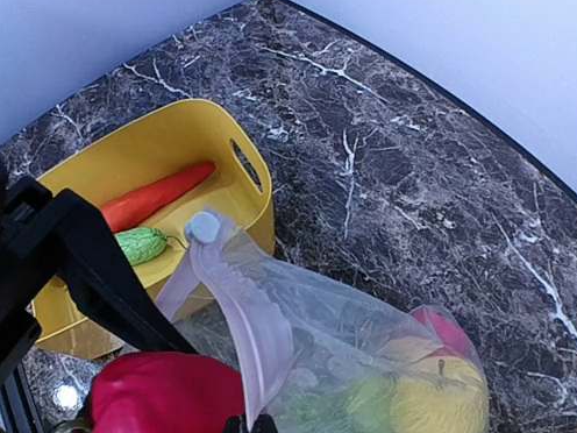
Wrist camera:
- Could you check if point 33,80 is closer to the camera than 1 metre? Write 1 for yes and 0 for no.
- 1
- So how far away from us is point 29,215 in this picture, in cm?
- It's 12.2 centimetres away.
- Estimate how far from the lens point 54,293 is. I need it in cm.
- The depth is 42.6 centimetres.
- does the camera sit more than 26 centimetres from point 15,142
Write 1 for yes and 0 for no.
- 1
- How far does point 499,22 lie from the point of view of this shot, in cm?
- Somewhere near 43.0 centimetres.
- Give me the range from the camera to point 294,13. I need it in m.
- The depth is 0.737 metres.
